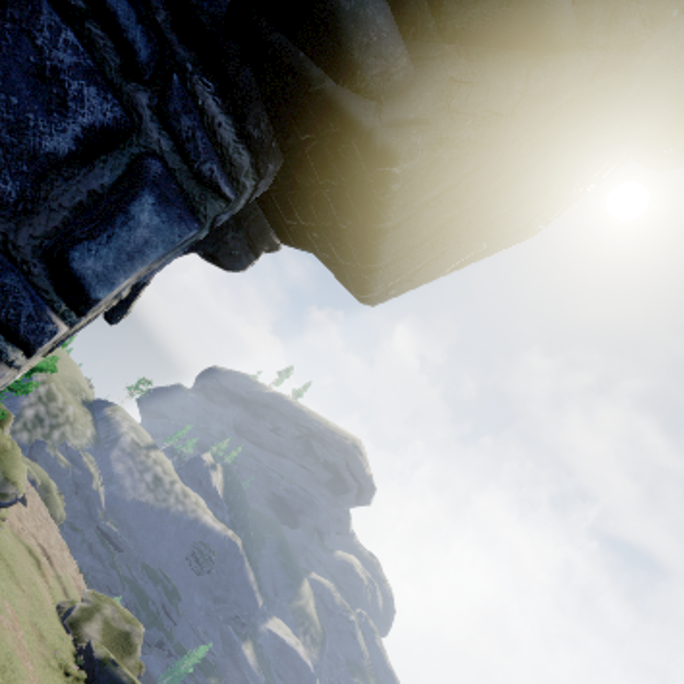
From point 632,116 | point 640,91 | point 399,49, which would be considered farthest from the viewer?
point 632,116

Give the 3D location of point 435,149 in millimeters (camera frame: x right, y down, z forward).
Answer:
(205, -453, 1562)

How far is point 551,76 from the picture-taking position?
1.61 m

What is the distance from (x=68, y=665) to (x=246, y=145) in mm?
49428

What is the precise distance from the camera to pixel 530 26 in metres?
1.61

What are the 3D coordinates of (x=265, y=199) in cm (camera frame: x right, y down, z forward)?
(-32, -55, 245)

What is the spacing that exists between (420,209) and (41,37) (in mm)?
1088

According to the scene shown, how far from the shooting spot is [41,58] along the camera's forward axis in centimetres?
152

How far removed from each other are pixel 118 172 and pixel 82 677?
162 ft

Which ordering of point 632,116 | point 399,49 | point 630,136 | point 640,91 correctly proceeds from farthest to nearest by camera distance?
point 630,136 → point 632,116 → point 640,91 → point 399,49

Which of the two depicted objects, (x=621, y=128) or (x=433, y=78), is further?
(x=621, y=128)

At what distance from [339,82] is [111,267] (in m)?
0.84

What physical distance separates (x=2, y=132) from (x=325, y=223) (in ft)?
3.32

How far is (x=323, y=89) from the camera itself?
5.26 ft

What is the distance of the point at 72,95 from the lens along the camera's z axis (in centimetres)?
158

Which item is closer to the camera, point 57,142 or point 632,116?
point 57,142

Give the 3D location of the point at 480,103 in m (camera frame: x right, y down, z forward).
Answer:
(0.31, -0.56, 1.58)

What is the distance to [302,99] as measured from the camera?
1672 millimetres

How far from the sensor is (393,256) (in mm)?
2008

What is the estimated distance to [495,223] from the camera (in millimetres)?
2162

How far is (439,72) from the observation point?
1611 mm

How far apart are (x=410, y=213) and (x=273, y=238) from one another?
1.13m

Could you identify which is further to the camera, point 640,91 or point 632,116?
point 632,116
